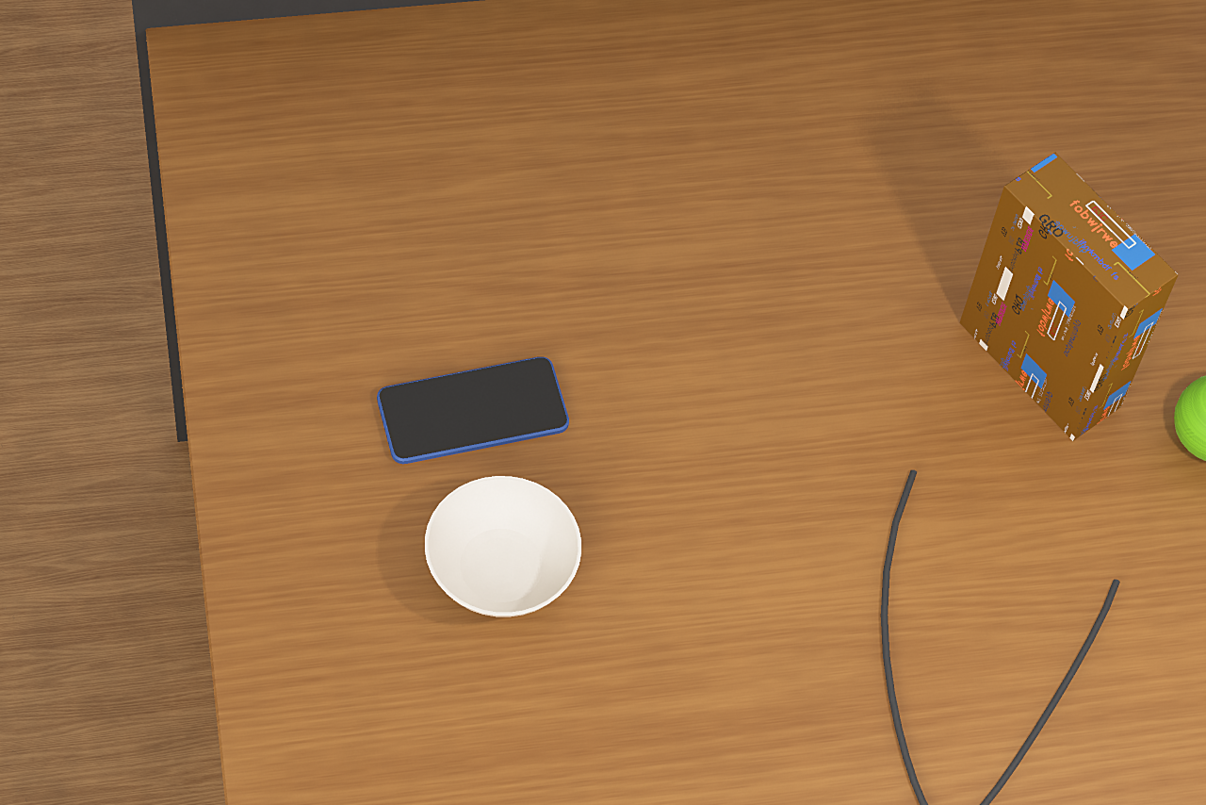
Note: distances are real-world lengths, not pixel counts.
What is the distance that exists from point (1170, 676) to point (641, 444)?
49.5 centimetres

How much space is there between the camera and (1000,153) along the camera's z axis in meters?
2.84

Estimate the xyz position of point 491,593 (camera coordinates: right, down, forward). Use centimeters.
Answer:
(-9.4, 16.1, 257.0)

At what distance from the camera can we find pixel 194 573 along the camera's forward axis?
11.285 ft

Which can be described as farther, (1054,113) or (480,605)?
(1054,113)

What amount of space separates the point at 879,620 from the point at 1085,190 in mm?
402

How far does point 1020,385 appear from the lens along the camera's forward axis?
2.71m

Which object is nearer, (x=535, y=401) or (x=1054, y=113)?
(x=535, y=401)

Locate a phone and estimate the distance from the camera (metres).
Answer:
(472,410), 2.653 metres

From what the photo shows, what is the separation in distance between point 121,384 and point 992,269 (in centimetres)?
128.6

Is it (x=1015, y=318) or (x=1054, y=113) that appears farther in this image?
(x=1054, y=113)

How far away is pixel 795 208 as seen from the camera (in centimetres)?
279.3

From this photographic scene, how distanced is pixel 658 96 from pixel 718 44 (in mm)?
86

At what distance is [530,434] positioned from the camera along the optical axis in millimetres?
2646

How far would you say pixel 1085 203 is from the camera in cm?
254.9

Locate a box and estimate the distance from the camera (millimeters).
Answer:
(1066, 296), 2567 millimeters

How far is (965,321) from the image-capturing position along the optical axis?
2.73 metres

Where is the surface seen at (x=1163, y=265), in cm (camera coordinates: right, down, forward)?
(46.4, -11.4, 252.3)

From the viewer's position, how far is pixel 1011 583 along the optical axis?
8.577 feet
